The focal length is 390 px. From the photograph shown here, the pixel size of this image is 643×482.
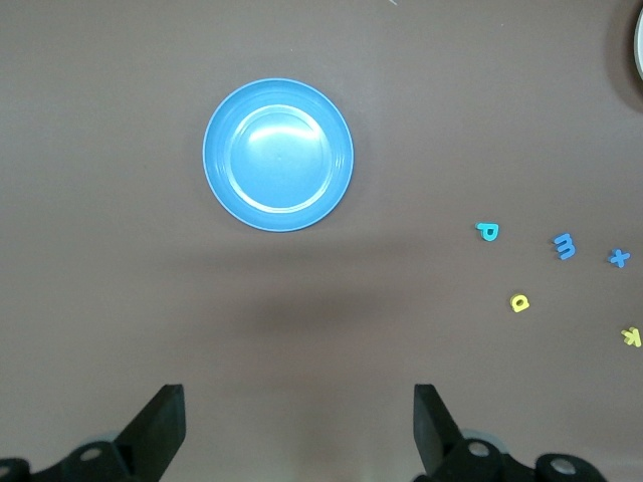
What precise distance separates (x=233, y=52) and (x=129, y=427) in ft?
1.636

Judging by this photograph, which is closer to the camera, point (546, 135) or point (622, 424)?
point (546, 135)

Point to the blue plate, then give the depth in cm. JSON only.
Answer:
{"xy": [278, 155], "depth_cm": 53.1}

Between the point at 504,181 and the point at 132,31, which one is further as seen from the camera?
the point at 504,181

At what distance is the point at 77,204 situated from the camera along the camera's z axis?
0.535 m

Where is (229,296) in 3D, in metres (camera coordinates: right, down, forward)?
(-0.139, 0.075, 0.571)

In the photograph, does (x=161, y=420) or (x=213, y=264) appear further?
(x=213, y=264)

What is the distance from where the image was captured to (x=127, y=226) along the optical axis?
0.544 meters

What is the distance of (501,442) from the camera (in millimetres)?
641

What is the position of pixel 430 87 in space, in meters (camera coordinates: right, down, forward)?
(0.143, -0.213, 0.524)

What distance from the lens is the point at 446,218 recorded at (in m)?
0.562

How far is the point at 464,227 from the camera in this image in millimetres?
566

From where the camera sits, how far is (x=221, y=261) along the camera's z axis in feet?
1.836

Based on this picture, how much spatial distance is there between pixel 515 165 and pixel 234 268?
0.429 m

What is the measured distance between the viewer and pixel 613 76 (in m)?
0.532

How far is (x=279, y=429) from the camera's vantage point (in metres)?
0.619

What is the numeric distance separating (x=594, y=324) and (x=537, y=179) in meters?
0.256

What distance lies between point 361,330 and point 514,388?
27.2 centimetres
